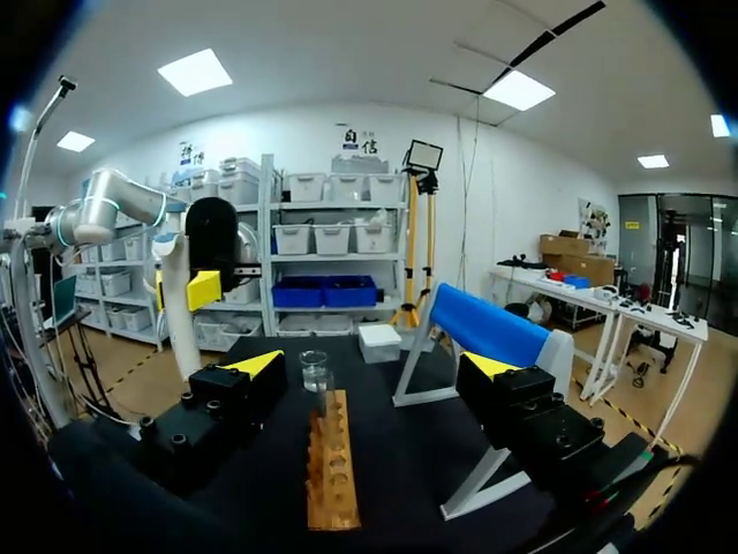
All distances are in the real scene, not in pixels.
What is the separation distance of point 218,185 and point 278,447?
2.078 m

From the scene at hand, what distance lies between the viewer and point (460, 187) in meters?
2.553

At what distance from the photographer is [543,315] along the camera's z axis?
94.86 inches

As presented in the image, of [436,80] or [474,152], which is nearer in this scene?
[436,80]

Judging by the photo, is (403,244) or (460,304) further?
(403,244)

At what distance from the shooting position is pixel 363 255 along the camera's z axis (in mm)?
1908

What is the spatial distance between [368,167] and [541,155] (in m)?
2.660

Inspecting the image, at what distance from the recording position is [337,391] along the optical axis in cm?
38.5

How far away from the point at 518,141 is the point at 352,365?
138.70 inches

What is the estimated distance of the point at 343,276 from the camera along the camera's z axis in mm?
2481

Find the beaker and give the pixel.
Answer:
(315, 368)

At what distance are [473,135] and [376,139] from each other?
1.236 m

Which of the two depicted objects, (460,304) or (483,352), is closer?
(483,352)

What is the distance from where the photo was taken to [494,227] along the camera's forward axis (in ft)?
8.852

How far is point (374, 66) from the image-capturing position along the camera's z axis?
159.4cm

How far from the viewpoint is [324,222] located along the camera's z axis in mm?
2285

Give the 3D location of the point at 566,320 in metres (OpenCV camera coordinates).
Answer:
(2.497, 0.660, 2.373)

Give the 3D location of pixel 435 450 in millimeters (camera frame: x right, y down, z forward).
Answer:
(104, 308, 320)
